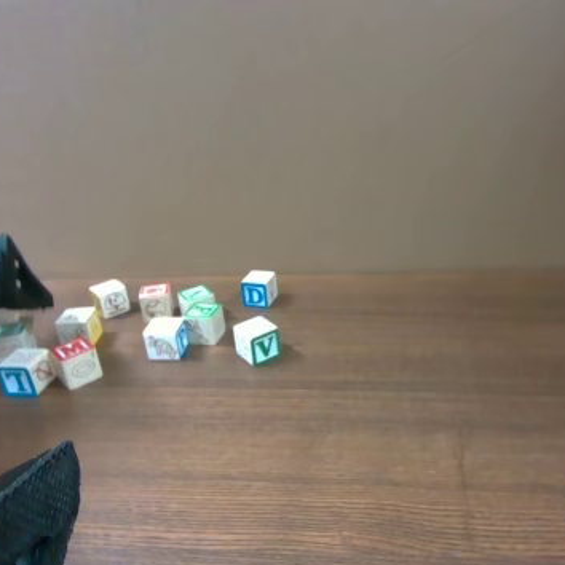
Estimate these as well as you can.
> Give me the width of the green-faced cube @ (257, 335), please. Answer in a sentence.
It measures about 3.8 centimetres.
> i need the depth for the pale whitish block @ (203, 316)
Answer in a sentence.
The camera is 48.8 centimetres from the pale whitish block @ (203, 316).
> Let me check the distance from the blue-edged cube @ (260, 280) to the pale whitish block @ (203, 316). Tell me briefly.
Roughly 8.4 centimetres in a straight line.
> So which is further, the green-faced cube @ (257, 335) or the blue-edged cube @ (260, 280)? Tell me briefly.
Probably the blue-edged cube.
